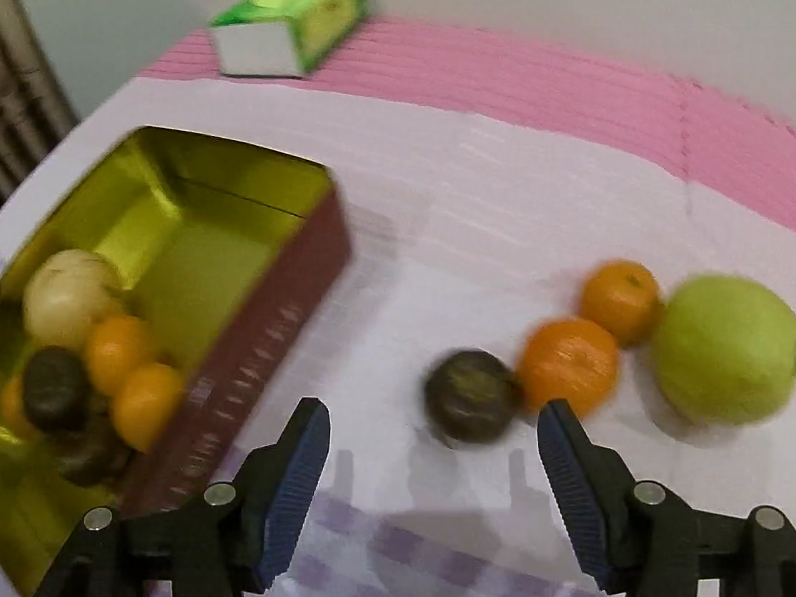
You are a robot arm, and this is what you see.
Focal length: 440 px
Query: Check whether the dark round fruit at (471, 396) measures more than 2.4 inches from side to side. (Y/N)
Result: N
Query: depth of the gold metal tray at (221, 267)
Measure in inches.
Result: approximately 8.5 inches
